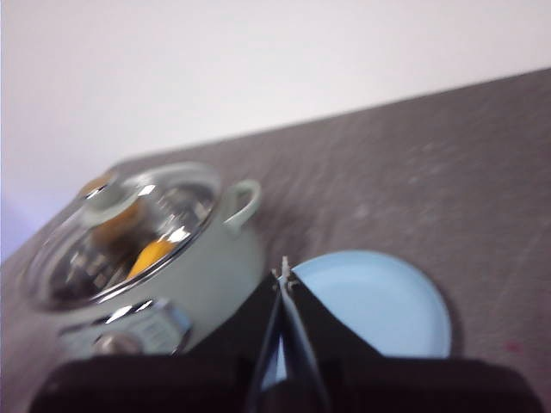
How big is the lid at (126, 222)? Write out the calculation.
Actual size ~ 22.7 cm
Endpoints: (33, 300), (199, 163)
Apparent size = sqrt((199 - 33)**2 + (300 - 163)**2) = 215 px
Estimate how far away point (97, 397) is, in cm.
5.2
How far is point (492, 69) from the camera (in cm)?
66.2
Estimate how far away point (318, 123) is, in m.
0.796
